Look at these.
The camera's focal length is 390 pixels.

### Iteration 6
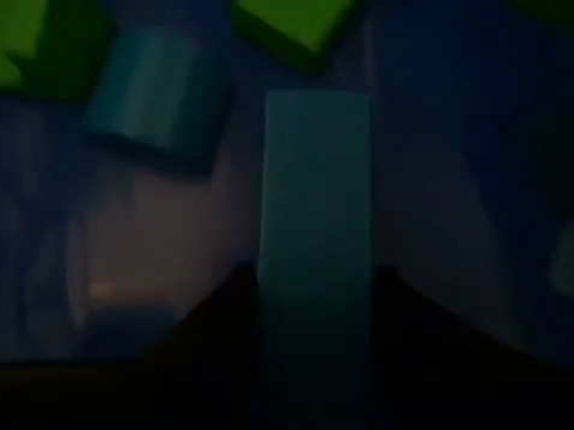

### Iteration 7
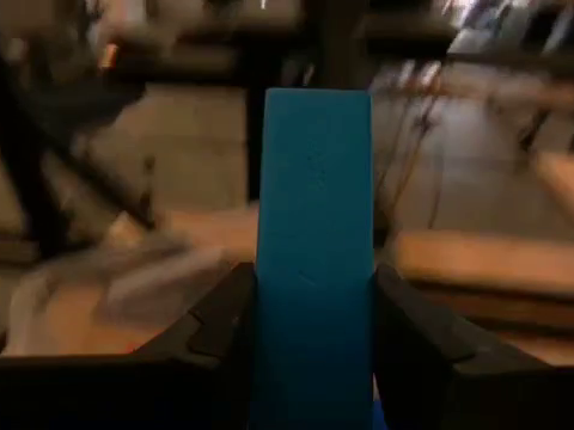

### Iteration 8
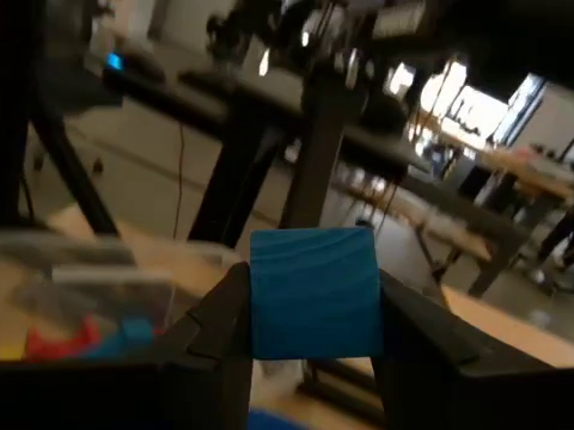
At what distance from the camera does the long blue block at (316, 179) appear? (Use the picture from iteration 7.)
about 4.0 inches
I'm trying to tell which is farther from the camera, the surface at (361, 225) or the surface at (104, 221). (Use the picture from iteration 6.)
the surface at (104, 221)
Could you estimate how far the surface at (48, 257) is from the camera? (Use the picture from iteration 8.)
about 13.5 inches
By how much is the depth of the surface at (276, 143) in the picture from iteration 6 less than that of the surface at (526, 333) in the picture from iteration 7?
13.7 inches
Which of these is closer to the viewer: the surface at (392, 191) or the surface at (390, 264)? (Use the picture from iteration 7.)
the surface at (390, 264)
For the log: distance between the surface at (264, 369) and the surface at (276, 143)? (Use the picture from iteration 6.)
about 2.2 inches
